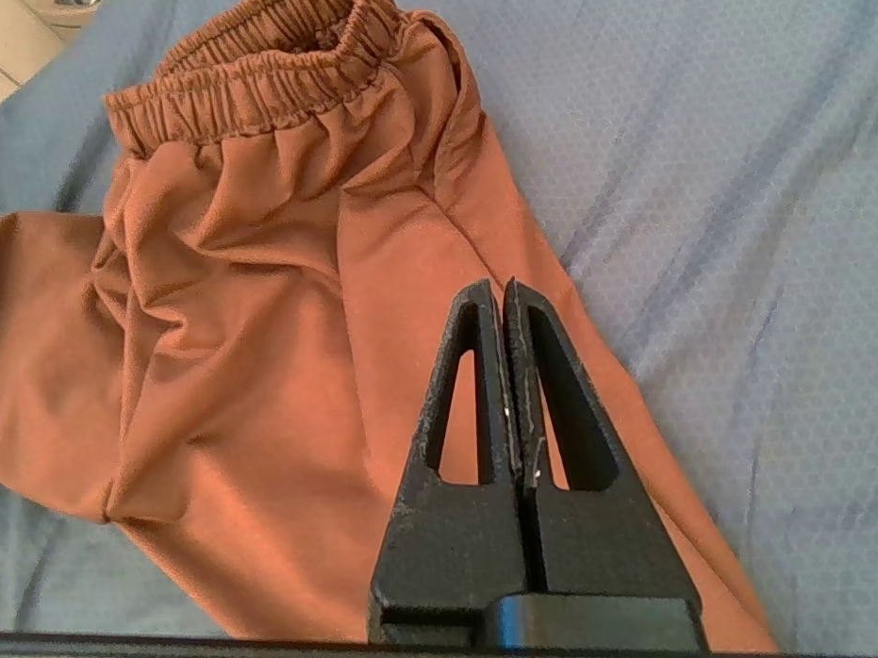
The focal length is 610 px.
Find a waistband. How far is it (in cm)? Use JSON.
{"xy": [286, 56], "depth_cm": 30.4}
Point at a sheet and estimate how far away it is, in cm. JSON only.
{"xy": [771, 133], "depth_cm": 33.1}
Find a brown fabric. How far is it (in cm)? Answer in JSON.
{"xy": [164, 354], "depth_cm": 34.3}
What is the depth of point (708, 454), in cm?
29.1
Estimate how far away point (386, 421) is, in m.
0.31
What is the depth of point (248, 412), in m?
0.35
